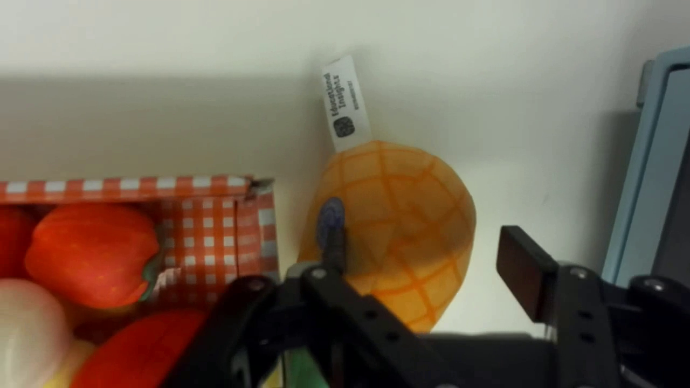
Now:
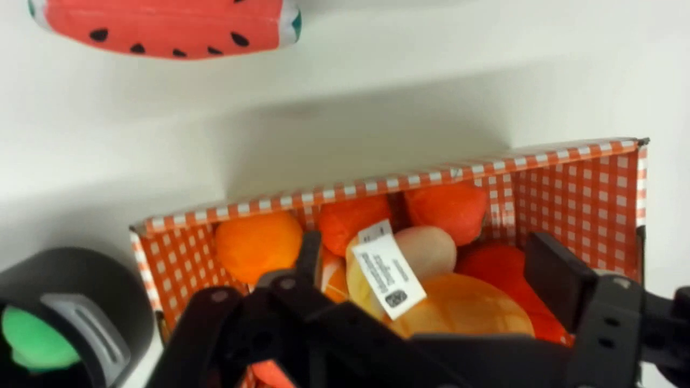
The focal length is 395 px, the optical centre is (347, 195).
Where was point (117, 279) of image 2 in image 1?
out of view
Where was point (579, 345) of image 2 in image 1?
on the gripper
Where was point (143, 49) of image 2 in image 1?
out of view
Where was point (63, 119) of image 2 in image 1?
out of view
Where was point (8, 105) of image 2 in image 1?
out of view
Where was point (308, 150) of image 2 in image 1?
out of view
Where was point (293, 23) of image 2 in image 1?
out of view
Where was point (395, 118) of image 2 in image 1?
[89, 115]
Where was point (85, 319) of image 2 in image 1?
out of view
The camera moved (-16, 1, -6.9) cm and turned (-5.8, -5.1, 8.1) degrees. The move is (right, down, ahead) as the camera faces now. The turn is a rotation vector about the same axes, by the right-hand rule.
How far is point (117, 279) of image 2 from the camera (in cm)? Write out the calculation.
Match in image 1: out of view, so can't triangulate
Depth: about 28.4 cm
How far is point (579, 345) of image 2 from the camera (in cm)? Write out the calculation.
Match in image 1: it moves with the camera, so can't triangulate
Depth: about 8.4 cm
